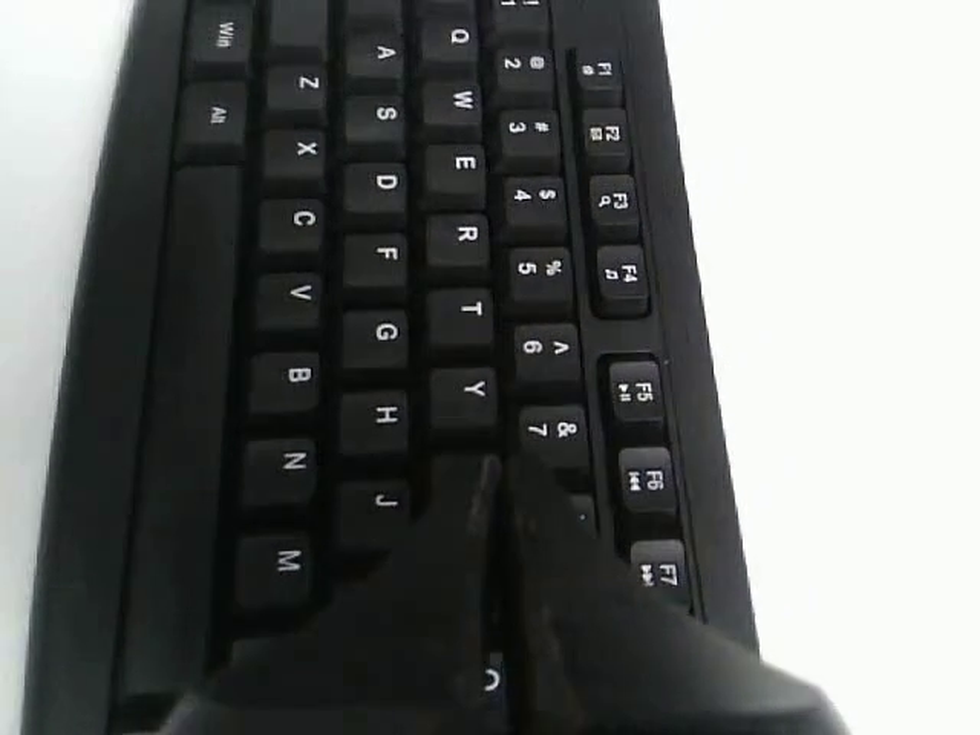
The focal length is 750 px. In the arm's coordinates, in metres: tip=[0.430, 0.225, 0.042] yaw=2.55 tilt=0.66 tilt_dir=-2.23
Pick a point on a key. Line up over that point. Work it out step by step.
Key: pixel (212, 107)
Where the gripper would land: (485, 553)
Offset right in the image: about -0.066 m
Offset up in the image: about 0.102 m
Image right, in the arm's axes = (cos(yaw), sin(yaw)) = (cos(2.55), sin(2.55)) = (-0.830, 0.558)
Image up, in the arm's axes = (-sin(yaw), cos(yaw)) = (-0.558, -0.830)
Move = offset right * image right + offset up * image up = -0.066 * (-0.830, 0.558) + 0.102 * (-0.558, -0.830) = (-0.002, -0.121) m
Target = tip + move = (0.430, 0.225) + (-0.002, -0.121) = (0.428, 0.104) m
Distance to move = sqrt((-0.002)^2 + (-0.121)^2) = 0.121 m
Lined up to begin with (within 0.02 m)? 0.121 >= 0.02, so no
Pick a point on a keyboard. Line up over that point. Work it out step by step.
Keyboard: pixel (389, 248)
Where the gripper would land: (485, 553)
Offset right in the image: about -0.022 m
Offset up in the image: about 0.066 m
Image right, in the arm's axes = (cos(yaw), sin(yaw)) = (cos(2.55), sin(2.55)) = (-0.830, 0.558)
Image up, in the arm's axes = (-sin(yaw), cos(yaw)) = (-0.558, -0.830)
Move = offset right * image right + offset up * image up = -0.022 * (-0.830, 0.558) + 0.066 * (-0.558, -0.830) = (-0.019, -0.067) m
Target = tip + move = (0.430, 0.225) + (-0.019, -0.067) = (0.411, 0.158) m
Distance to move = sqrt((-0.019)^2 + (-0.067)^2) = 0.070 m
Lined up to begin with (within 0.02 m)? 0.070 >= 0.02, so no
